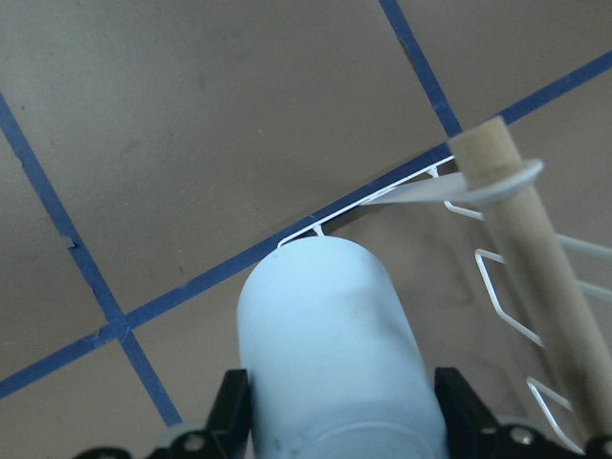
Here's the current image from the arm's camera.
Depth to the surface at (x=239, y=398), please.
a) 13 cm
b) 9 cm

a

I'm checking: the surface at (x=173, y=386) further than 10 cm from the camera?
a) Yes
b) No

a

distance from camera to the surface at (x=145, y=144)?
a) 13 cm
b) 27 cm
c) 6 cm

b

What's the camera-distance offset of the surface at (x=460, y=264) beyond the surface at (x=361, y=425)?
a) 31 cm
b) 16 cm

b

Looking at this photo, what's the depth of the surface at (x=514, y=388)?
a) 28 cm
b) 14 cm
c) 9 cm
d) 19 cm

a

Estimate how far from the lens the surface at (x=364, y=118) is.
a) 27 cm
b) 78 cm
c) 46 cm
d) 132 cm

a

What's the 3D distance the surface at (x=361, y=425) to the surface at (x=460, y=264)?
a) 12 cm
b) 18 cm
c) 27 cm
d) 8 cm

b

